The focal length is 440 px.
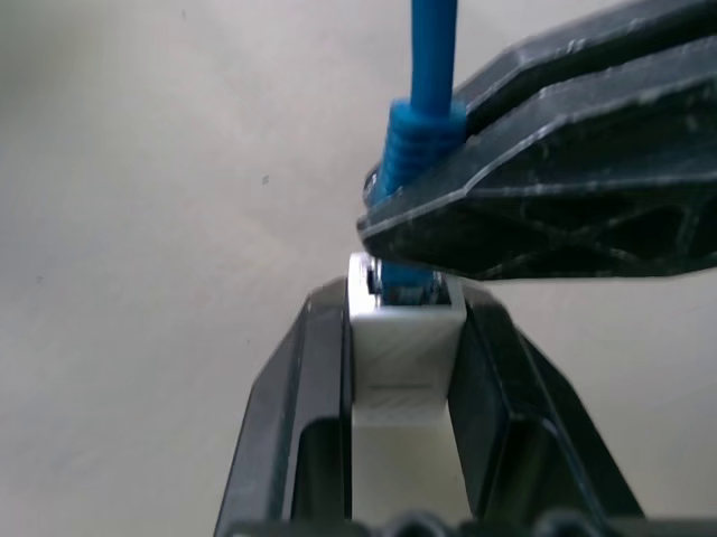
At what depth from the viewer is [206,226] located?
0.114 m

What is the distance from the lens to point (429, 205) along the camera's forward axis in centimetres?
5.8

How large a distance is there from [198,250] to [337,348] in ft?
0.192

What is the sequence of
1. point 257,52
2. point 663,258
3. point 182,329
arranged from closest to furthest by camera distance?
point 663,258 < point 182,329 < point 257,52

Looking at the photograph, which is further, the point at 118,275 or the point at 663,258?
the point at 118,275

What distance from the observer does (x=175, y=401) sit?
9.6 cm

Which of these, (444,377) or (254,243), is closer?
(444,377)

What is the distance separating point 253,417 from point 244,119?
9.6 centimetres

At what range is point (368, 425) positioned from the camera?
0.091 metres

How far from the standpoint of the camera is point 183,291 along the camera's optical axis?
10.6cm

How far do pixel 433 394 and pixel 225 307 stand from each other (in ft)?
0.174

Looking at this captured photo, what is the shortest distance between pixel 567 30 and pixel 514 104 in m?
0.014

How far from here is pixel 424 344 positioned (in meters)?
0.079

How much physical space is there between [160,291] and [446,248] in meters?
0.074

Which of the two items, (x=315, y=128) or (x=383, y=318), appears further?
(x=315, y=128)

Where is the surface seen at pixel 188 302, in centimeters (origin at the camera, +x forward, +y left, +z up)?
(10.5, 4.0, -0.8)

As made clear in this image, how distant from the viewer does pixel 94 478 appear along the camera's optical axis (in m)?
0.088

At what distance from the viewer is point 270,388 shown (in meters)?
0.066

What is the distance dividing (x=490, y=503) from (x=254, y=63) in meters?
0.135

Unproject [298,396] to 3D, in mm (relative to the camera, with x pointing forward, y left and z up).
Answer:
(64, 9, -18)

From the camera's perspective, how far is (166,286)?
0.347ft

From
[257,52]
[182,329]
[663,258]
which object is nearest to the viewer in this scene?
[663,258]

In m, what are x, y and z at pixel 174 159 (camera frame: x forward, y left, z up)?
(0.120, 0.050, 0.030)
